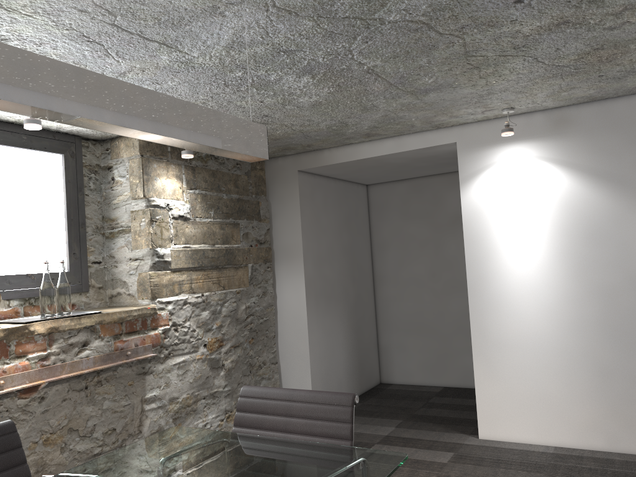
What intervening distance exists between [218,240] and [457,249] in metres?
2.37

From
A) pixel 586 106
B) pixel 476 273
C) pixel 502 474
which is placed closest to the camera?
pixel 502 474

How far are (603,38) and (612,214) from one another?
1341 mm

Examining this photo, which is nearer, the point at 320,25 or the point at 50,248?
the point at 320,25

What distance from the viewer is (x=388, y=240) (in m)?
5.52

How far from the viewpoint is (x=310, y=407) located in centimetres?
186

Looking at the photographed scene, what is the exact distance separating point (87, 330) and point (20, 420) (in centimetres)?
53

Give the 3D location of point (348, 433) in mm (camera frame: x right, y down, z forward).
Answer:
(96, 625, 1762)

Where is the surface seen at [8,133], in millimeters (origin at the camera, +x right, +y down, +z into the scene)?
(-1698, -574, 3020)

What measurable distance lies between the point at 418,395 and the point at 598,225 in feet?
7.67

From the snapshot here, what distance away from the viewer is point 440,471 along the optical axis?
3.23 m

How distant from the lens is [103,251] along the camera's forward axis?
11.5 ft

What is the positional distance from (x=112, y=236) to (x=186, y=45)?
69.5 inches

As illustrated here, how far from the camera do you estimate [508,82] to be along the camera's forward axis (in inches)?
114

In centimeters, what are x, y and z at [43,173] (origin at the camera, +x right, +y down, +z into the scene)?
(-160, -38, 322)

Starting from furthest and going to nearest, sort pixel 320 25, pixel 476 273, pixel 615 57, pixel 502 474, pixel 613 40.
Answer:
1. pixel 476 273
2. pixel 502 474
3. pixel 615 57
4. pixel 613 40
5. pixel 320 25

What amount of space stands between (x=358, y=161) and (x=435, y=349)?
211 centimetres

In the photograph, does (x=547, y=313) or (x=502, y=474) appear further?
(x=547, y=313)

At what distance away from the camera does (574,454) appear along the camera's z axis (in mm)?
3354

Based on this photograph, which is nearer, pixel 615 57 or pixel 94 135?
pixel 615 57

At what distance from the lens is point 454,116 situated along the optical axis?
3.56 m

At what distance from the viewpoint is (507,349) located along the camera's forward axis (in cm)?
365

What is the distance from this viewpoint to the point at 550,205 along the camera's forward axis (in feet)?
11.5
